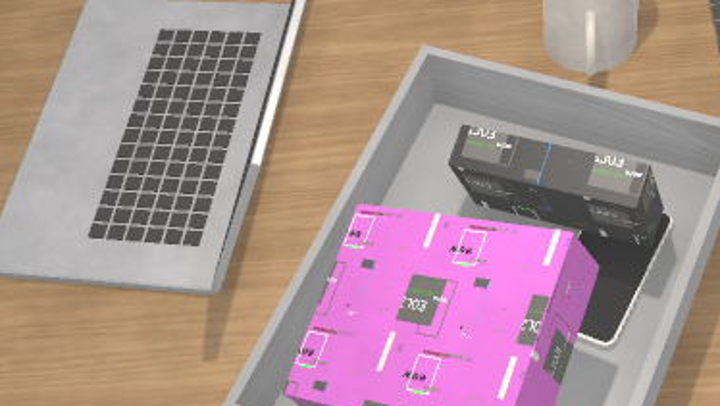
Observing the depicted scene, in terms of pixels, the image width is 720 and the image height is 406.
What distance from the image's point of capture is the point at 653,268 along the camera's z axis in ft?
3.583

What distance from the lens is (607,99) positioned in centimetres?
111.4

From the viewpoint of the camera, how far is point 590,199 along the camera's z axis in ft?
3.354

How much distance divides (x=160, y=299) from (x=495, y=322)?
358 mm

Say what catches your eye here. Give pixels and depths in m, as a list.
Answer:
- laptop (151, 141): 1.244 m
- mug (597, 18): 1.167 m
- box (559, 183): 1.031 m

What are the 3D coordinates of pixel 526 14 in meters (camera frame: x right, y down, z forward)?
(0.168, -0.191, 1.285)

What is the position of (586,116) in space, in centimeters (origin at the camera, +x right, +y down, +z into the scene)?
(20.4, -7.8, 114.6)

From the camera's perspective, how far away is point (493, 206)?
44.99 inches

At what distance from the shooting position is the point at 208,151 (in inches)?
48.32

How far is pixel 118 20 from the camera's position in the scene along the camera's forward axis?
4.427 feet

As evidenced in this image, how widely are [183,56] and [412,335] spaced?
48.1cm

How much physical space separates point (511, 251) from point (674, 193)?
0.249 metres

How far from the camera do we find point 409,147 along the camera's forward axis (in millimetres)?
1199

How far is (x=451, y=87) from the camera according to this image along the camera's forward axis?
1200 millimetres
